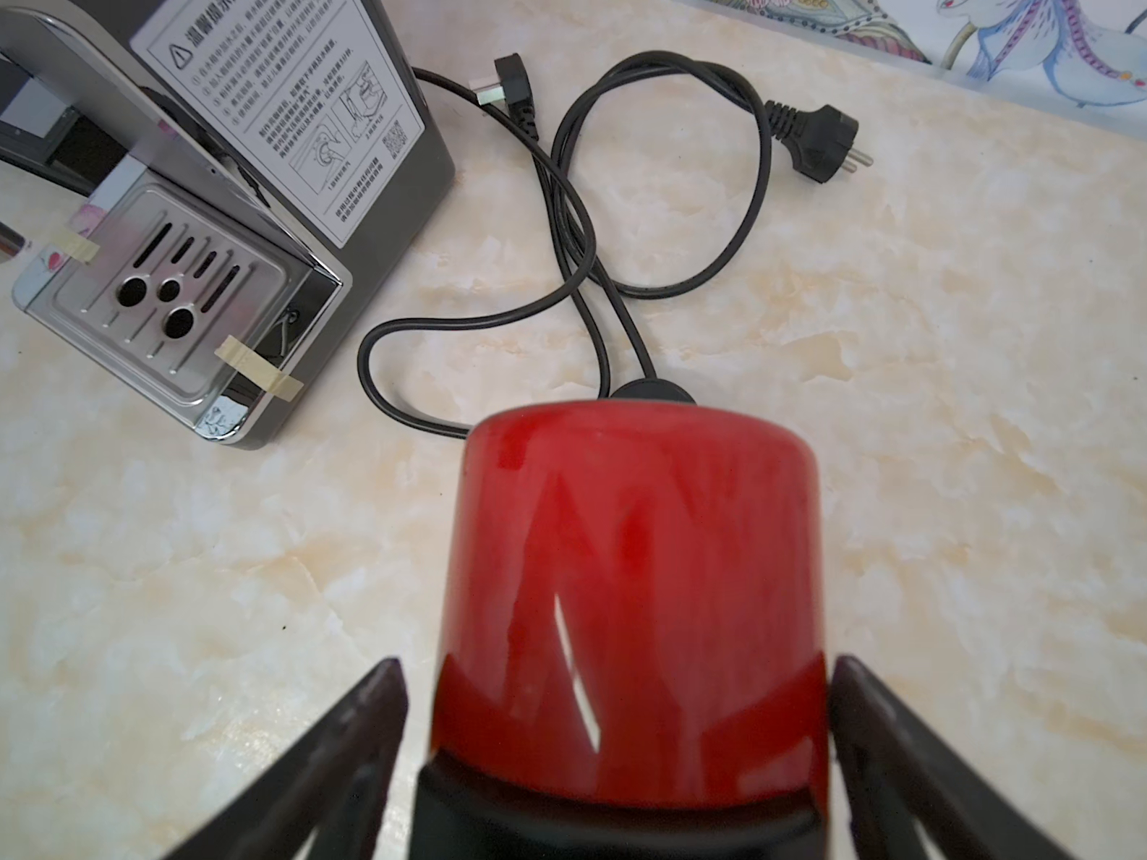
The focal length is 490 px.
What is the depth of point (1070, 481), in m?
0.274
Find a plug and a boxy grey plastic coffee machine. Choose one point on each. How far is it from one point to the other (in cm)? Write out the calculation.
Plug: pixel (816, 134), depth ≈ 29.1 cm
Boxy grey plastic coffee machine: pixel (223, 257), depth ≈ 27.4 cm
Offset across the image ≈ 35.1 cm
Depth offset = 29.1 - 27.4 = 1.7 cm
Straight-line distance = sqrt(offset across the image^2 + depth offset^2) = sqrt(35.1^2 + 1.7^2) = 35.1 cm
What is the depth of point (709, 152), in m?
0.328
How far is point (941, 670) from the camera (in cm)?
25.3
